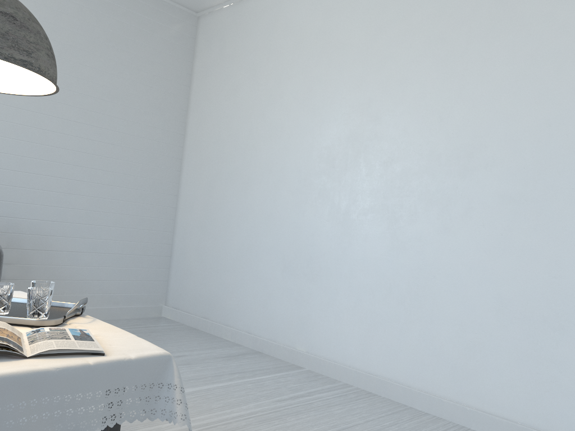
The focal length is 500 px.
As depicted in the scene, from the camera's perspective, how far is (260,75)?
5.15m

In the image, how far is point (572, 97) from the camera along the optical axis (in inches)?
121

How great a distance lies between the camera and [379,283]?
3914 millimetres

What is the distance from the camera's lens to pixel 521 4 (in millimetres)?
3335

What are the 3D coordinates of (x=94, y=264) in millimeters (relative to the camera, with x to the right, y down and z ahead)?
(-2070, 430, 5343)

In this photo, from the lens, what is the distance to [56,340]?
1561 mm

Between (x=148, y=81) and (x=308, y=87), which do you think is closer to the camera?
(x=308, y=87)

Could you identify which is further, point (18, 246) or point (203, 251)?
point (203, 251)

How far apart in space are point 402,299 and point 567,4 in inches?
88.1

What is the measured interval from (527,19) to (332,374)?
9.81ft

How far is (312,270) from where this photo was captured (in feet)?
14.5

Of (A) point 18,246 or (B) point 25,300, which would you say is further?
(A) point 18,246

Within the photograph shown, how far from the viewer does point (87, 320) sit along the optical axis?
2.05 m

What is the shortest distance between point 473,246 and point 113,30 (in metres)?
4.29

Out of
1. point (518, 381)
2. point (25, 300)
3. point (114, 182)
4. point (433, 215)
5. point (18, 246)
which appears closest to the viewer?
point (25, 300)

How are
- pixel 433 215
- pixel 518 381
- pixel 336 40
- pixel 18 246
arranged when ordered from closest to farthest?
pixel 518 381 < pixel 433 215 < pixel 336 40 < pixel 18 246

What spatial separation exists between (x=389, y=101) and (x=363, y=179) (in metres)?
0.66

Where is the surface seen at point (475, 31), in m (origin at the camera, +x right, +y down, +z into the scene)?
(1.34, -1.37, 3.54)

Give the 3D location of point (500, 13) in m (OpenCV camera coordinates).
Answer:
(1.47, -1.46, 3.43)

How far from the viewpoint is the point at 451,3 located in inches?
146

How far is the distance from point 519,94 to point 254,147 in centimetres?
261

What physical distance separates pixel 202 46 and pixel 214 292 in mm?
2915

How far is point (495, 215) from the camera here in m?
3.33
